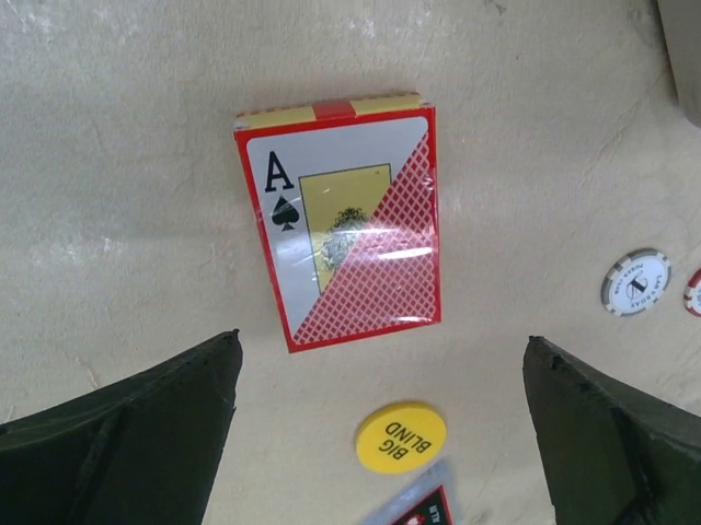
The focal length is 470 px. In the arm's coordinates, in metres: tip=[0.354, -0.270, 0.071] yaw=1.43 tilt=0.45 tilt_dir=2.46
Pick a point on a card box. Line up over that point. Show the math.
Card box: pixel (344, 224)
Spot straight below the gripper: (361, 285)
Gap right in the image ≈ -0.006 m
Gap up in the image ≈ 0.025 m
Image right, in the arm's axes = (cos(yaw), sin(yaw)) = (cos(1.43), sin(1.43)) = (0.140, 0.990)
Image up, in the arm's axes = (-sin(yaw), cos(yaw)) = (-0.990, 0.140)
Move = gap right × image right + gap up × image up = -0.006 × (0.140, 0.990) + 0.025 × (-0.990, 0.140) = (-0.026, -0.002) m
Target = tip + move = (0.354, -0.270) + (-0.026, -0.002) = (0.328, -0.272) m
Length of the move = √((-0.026)² + (-0.002)²) = 0.026 m
Lined up before moving (within 0.02 m)? 0.026 ≥ 0.02, so no
